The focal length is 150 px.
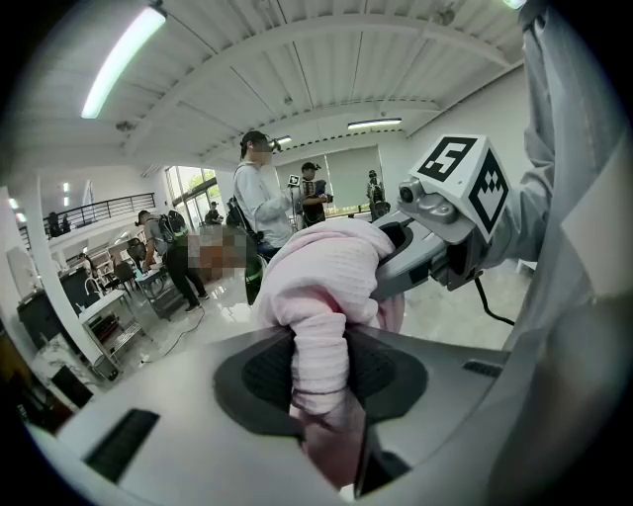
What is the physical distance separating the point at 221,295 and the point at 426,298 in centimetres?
289.5

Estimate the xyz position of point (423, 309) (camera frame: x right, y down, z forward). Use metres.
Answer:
(1.017, 0.550, 1.198)

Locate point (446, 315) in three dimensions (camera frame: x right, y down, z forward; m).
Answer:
(1.179, 0.579, 1.049)

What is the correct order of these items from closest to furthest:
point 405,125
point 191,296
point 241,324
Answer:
point 241,324 → point 191,296 → point 405,125

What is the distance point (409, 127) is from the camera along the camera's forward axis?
127.63 inches

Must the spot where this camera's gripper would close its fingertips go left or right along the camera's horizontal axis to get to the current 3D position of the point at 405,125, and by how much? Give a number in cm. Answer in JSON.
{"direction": "right", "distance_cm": 252.1}

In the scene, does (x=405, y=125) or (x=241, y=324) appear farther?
(x=405, y=125)

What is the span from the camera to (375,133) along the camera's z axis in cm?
378.1

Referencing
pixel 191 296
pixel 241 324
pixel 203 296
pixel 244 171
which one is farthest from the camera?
pixel 203 296

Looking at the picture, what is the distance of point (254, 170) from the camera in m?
0.836

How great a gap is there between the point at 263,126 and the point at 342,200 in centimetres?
322.9

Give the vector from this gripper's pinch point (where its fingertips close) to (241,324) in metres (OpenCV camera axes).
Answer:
(-0.865, 0.771, 1.388)

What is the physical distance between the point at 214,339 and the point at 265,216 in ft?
4.830

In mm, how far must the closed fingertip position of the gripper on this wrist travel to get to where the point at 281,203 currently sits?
886

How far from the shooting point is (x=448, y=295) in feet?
4.116

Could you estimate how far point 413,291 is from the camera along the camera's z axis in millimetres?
1468

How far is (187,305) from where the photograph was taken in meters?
1.978

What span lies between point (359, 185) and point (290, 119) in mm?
3012

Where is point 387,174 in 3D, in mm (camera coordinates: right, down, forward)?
(2278, -2550, 4282)

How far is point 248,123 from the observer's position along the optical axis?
7.056ft

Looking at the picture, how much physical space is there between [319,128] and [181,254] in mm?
3998

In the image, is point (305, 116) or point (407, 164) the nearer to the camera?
point (305, 116)

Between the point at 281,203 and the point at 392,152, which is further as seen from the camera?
the point at 392,152

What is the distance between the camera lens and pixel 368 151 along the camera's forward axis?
13.608 feet

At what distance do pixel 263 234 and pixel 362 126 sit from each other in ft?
10.563

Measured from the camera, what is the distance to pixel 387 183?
14.404ft

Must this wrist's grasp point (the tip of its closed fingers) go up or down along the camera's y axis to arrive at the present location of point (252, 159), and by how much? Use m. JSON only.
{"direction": "up", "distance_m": 0.690}
